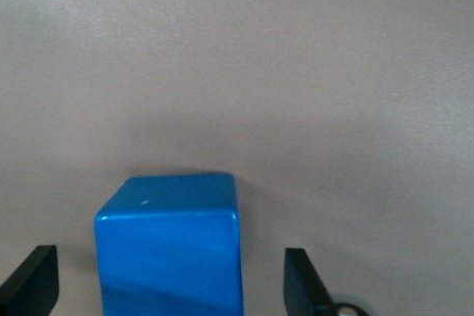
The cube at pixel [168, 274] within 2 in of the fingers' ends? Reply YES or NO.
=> YES.
